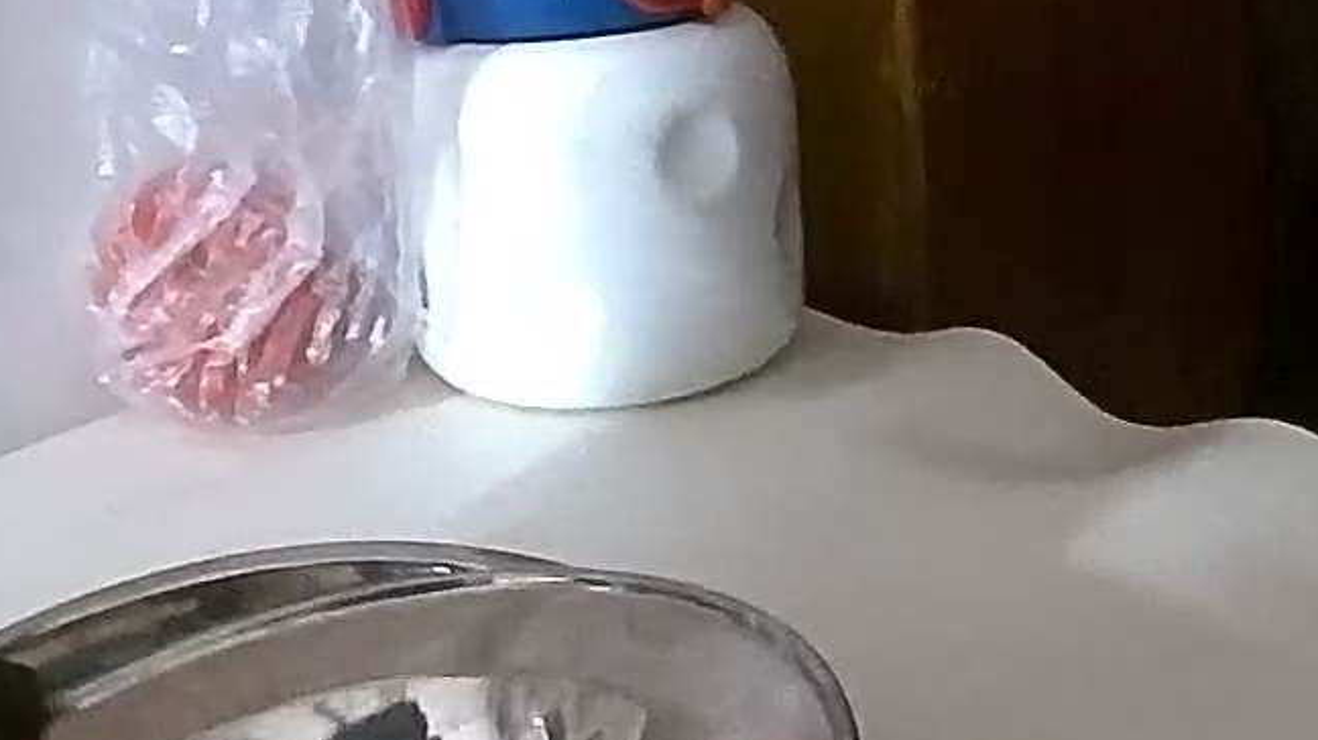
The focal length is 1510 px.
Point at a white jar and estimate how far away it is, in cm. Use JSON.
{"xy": [605, 190], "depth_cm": 37.4}
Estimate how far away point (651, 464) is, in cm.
37.9
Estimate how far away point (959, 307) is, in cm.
46.9
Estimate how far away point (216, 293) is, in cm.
39.6
